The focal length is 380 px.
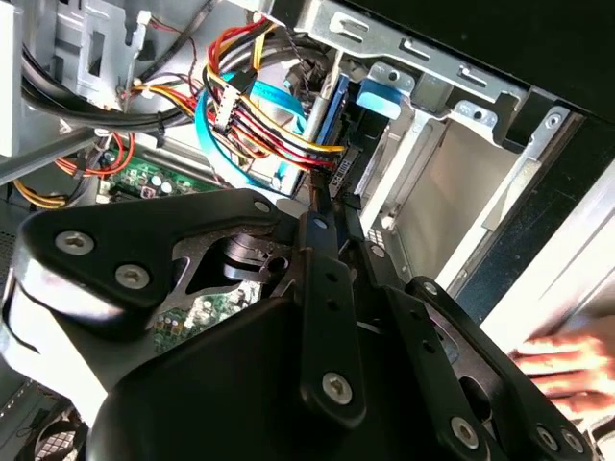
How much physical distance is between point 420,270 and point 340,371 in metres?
0.192

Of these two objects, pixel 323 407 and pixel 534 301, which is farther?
pixel 534 301

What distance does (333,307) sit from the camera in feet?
0.277

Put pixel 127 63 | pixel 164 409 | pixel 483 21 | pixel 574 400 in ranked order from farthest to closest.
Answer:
pixel 574 400 → pixel 127 63 → pixel 483 21 → pixel 164 409

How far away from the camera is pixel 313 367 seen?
66 mm

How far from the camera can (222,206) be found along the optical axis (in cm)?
10.2

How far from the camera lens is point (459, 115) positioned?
15.0cm

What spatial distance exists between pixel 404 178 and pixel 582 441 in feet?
0.830

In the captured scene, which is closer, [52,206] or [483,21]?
[483,21]

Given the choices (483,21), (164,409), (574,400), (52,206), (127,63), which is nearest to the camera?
(164,409)

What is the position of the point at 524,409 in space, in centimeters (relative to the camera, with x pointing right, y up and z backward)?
(4.8, -4.0, -8.3)

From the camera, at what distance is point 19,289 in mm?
70

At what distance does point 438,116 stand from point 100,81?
8.40 inches

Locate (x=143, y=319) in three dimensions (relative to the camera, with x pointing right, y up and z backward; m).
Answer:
(-0.029, -0.016, -0.068)

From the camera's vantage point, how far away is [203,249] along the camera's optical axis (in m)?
0.095

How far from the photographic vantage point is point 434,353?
0.083 m

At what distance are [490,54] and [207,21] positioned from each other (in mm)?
220

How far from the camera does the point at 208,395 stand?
0.061 m

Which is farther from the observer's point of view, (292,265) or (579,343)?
(579,343)

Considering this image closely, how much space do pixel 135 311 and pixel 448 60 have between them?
0.121 metres

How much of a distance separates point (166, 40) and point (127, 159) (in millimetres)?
94

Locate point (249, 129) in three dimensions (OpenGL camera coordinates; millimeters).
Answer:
(-24, 42, -162)

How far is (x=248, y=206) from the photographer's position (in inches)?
4.24
